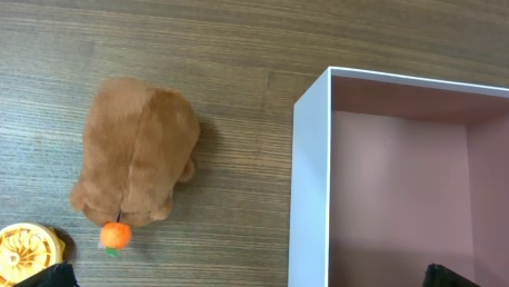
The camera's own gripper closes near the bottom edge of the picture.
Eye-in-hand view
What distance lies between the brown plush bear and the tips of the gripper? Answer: approximately 0.163m
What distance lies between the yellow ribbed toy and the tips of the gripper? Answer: approximately 0.240m
